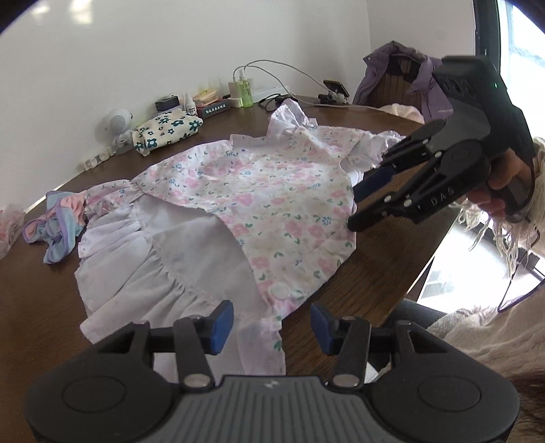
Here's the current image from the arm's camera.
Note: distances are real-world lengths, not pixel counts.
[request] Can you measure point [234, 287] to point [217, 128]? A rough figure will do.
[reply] Roughly 0.49 meters
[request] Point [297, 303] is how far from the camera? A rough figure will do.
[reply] Roughly 0.19 meters
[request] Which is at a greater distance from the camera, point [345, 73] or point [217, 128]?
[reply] Point [345, 73]
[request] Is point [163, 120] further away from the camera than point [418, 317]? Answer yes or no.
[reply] Yes
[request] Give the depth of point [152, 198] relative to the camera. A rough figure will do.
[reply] Roughly 0.33 meters
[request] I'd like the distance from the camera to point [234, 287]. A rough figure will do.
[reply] Roughly 0.21 meters
